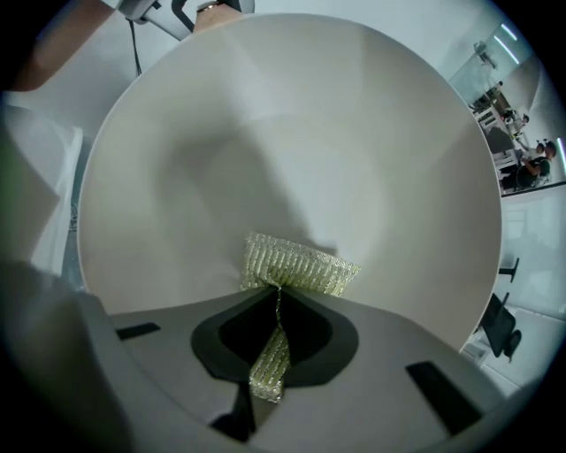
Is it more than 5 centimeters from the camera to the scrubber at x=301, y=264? Yes
